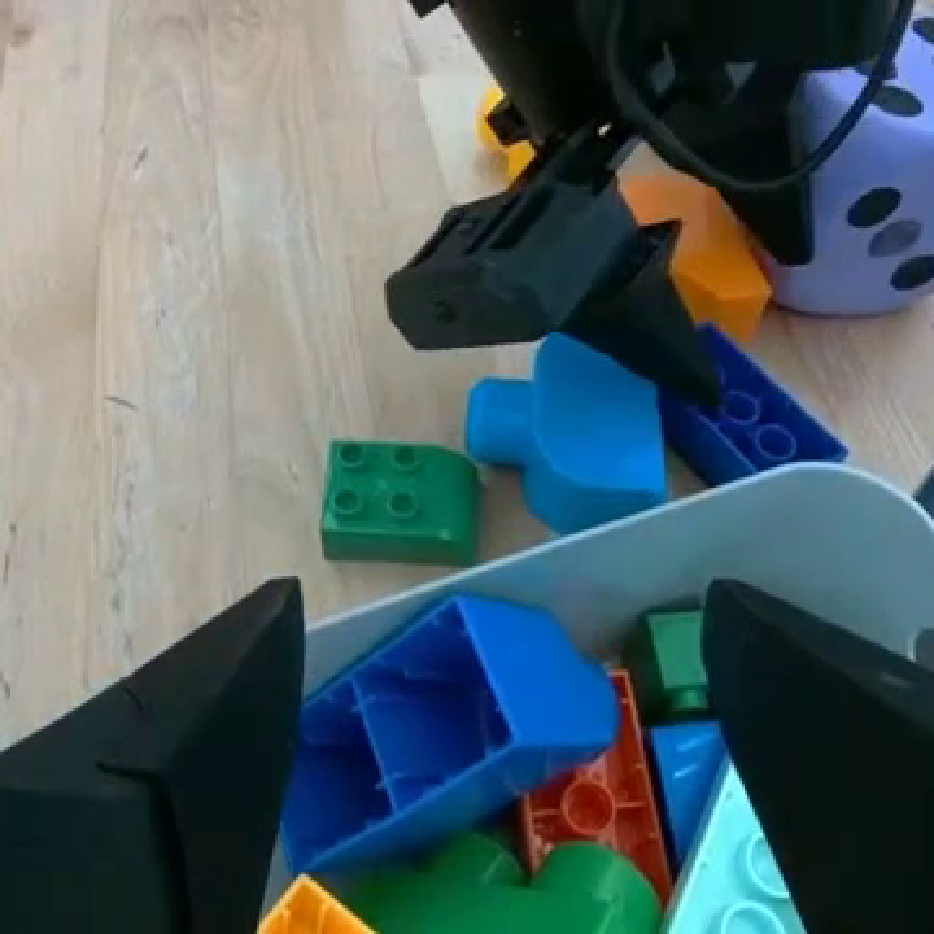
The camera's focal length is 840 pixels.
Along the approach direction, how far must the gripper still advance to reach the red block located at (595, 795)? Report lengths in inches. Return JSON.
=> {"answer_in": 2.2}
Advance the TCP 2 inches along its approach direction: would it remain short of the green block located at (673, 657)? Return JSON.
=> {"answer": true}
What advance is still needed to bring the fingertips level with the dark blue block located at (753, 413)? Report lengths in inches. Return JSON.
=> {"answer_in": 6.3}
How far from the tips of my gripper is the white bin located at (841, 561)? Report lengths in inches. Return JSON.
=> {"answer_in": 5.0}
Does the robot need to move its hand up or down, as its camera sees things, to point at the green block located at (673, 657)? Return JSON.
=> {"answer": "down"}
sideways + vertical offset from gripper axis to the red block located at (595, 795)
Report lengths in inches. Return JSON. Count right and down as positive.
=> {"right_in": 1.1, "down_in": 3.1}
